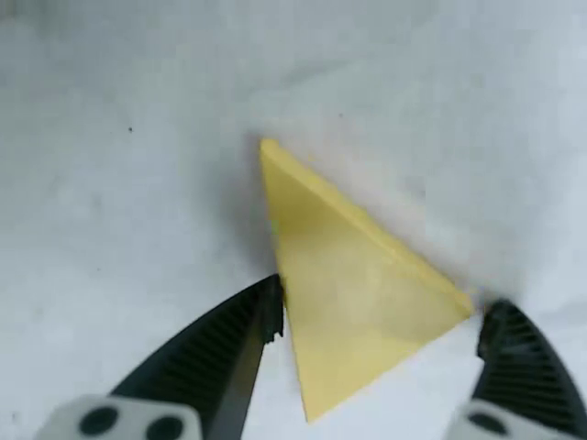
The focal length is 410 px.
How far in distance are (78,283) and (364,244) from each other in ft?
0.307

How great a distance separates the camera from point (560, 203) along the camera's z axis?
9.6cm

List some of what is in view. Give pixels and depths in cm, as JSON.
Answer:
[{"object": "yellow triangle", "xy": [357, 302], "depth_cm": 11.8}]

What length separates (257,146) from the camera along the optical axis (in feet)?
0.334

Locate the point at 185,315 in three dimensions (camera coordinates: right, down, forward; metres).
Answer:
(-0.038, 0.031, 0.134)

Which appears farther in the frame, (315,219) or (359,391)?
(359,391)

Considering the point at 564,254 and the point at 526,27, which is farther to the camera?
the point at 564,254

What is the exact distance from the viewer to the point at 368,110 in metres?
0.093

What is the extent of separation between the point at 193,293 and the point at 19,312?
2.72 inches

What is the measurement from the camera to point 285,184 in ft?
0.339

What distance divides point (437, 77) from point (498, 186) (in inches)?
1.17

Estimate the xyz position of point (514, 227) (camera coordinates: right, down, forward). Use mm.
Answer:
(51, 2, 101)

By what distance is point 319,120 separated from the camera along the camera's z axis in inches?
3.78

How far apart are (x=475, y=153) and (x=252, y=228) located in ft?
0.193

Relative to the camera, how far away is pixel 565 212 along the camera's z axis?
97mm

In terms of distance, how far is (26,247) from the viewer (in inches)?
5.14

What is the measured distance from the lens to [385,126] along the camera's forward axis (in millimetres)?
94
